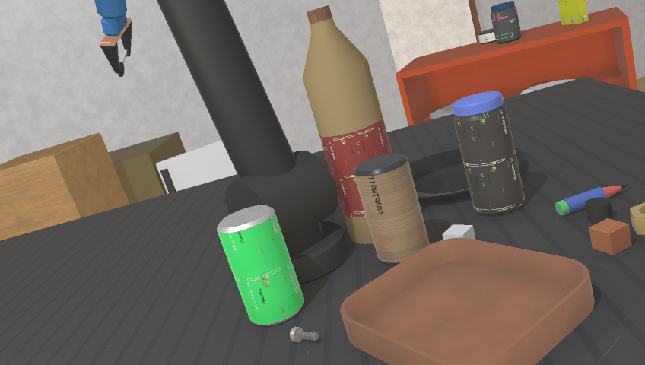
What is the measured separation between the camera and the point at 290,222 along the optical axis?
2.214 ft

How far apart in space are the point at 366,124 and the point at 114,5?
1.417ft

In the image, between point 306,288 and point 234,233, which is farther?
point 306,288

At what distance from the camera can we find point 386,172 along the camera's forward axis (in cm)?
62.8

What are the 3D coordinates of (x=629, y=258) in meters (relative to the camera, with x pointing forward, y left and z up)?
(0.537, -0.297, -0.073)

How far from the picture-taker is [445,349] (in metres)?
0.481

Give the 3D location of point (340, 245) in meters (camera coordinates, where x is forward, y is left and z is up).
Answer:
(0.709, -0.023, -0.080)

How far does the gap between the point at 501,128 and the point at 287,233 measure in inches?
11.51

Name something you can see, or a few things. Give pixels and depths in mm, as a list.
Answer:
- cap (598,209): 613 mm
- can (391,207): 639 mm
- bottle (344,112): 695 mm

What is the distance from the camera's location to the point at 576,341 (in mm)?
447

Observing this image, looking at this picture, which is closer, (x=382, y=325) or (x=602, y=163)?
(x=382, y=325)

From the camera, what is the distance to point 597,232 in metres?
0.557

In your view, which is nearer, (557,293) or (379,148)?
(557,293)

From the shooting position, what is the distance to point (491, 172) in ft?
2.273

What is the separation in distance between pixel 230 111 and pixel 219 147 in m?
1.519

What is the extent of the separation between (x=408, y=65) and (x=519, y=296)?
1386 mm

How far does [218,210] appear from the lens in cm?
112.8

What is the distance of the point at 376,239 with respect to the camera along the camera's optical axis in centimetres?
66.9
